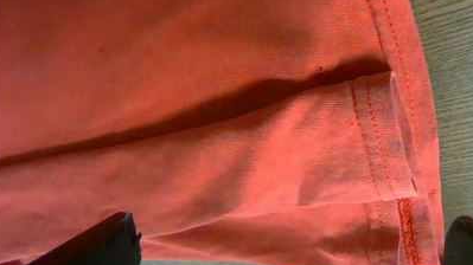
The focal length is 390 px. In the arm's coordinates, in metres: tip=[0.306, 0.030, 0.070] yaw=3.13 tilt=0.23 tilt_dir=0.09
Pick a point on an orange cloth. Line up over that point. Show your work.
Orange cloth: at (172, 70)
Where the gripper would land: (331, 108)
Error right in the image ≈ -0.076 m
Error up in the image ≈ 0.004 m
Image right, in the arm's axes = (cos(yaw), sin(yaw)) = (cos(3.13), sin(3.13)) = (-1.000, 0.012)
Image up, in the arm's axes = (-sin(yaw), cos(yaw)) = (-0.012, -1.000)
Move = error right * image right + error up * image up = -0.076 * (-1.000, 0.012) + 0.004 * (-0.012, -1.000) = (0.076, -0.005) m
Goal = tip + move = (0.306, 0.030) + (0.076, -0.005) = (0.382, 0.025) m
Distance to move = sqrt(0.076^2 + (-0.005)^2) = 0.076 m
Lined up before moving (within 0.02 m)? 0.076 >= 0.02, so no
